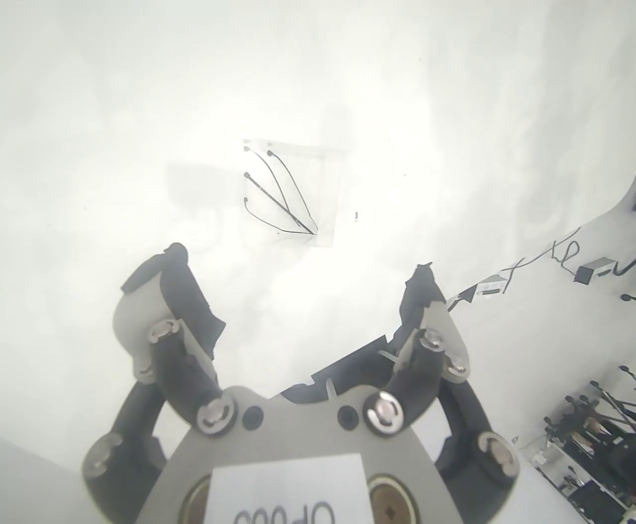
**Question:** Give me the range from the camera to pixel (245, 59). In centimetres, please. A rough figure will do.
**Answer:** 20 centimetres.

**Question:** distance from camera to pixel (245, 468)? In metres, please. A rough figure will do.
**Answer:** 0.05 metres.

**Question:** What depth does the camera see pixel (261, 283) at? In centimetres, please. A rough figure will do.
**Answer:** 27 centimetres.

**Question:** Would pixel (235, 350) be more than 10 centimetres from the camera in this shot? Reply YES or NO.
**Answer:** YES.

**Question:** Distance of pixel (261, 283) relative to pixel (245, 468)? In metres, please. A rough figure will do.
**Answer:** 0.23 metres.

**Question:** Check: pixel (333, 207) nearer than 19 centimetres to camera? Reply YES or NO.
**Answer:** NO.

